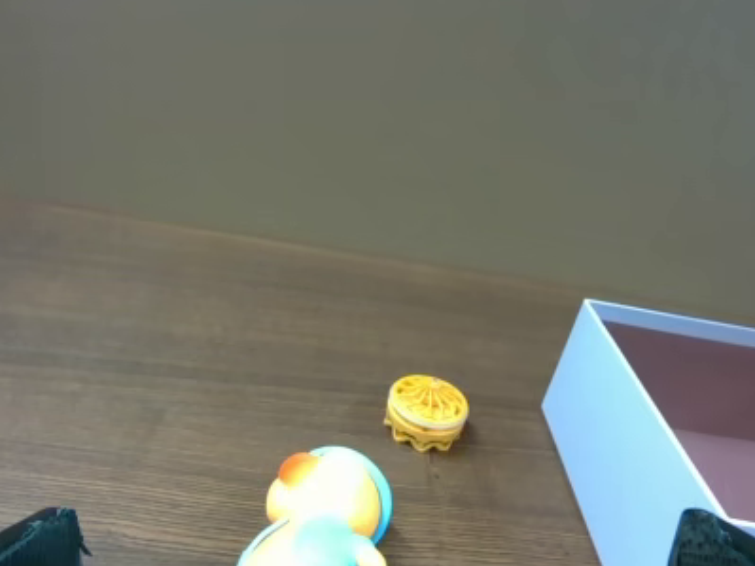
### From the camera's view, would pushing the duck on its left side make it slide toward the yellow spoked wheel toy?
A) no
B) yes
B) yes

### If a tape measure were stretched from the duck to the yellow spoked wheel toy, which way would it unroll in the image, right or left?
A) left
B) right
B) right

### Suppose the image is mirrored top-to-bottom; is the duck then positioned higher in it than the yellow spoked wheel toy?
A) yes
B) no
A) yes

